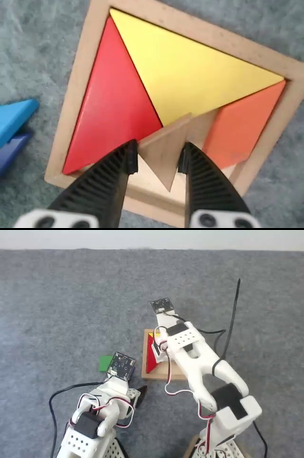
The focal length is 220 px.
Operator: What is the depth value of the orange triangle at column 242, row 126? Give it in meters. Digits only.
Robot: 0.124
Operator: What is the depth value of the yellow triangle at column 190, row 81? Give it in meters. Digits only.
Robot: 0.119
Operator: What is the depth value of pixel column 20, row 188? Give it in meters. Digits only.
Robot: 0.157
